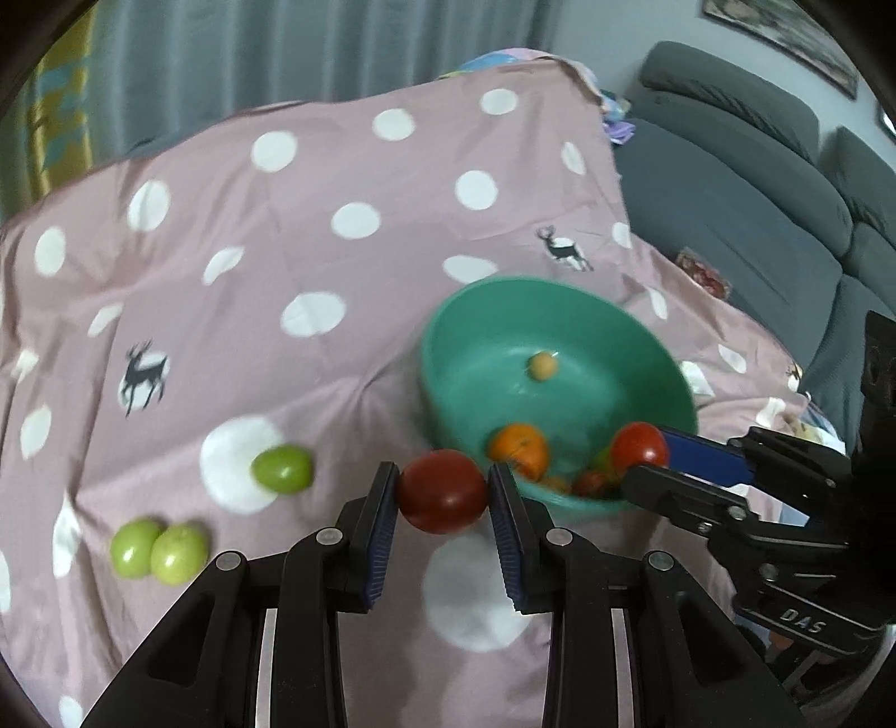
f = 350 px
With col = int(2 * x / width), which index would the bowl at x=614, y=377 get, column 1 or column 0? Column 1.
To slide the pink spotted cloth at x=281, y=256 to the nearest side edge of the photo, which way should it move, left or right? Left.
